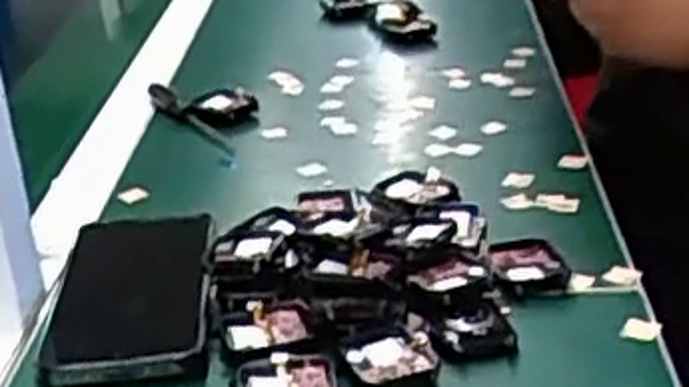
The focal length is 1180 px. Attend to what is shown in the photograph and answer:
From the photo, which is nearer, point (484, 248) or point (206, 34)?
point (484, 248)

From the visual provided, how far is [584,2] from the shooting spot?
2.437ft

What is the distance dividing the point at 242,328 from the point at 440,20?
543 millimetres

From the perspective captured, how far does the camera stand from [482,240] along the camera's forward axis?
24.42 inches

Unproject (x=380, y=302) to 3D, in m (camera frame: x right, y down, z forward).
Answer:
(0.017, 0.050, 0.548)

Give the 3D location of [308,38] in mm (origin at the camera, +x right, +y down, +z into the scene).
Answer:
(-33, -142, 1089)

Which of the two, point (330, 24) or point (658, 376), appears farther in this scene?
point (330, 24)

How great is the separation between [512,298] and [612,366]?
0.063m

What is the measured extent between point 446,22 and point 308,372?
57.6cm

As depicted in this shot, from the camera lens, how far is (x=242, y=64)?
3.536 feet

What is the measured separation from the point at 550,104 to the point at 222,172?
0.831 ft

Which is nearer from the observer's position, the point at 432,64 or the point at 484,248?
the point at 484,248

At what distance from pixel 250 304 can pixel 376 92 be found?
0.357m

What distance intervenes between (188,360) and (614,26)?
1.197 feet

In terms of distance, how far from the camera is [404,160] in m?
0.745

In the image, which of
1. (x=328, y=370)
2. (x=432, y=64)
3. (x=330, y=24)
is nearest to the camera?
(x=328, y=370)

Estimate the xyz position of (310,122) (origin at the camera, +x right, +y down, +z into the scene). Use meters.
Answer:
(-0.024, -0.050, 0.831)

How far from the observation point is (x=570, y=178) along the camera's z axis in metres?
0.723

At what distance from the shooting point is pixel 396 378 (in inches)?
20.24

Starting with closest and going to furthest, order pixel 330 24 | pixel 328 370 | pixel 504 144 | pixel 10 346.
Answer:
1. pixel 328 370
2. pixel 10 346
3. pixel 504 144
4. pixel 330 24

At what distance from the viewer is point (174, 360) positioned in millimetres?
528

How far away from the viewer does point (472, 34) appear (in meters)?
1.004

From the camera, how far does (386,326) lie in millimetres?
543
